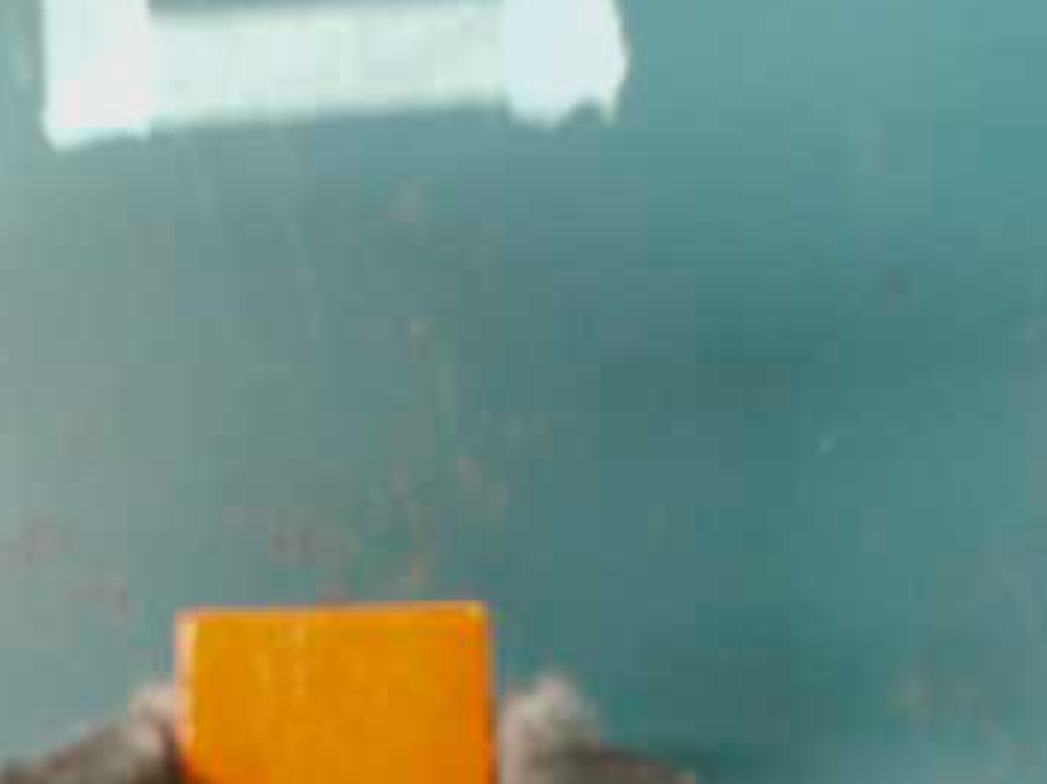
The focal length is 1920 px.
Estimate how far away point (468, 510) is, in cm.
21.0
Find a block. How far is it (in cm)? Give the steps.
Location: (335, 764)
Endpoints: (182, 766), (495, 762)
Apparent span = √((495 - 182)² + (766 - 762)²) = 313 px
Physical span ≈ 2.4 cm
Distance = focal length × physical span / apparent span = 1920 × 2.4 / 313 = 14.7 cm
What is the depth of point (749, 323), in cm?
20.9
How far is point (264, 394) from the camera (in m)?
0.212
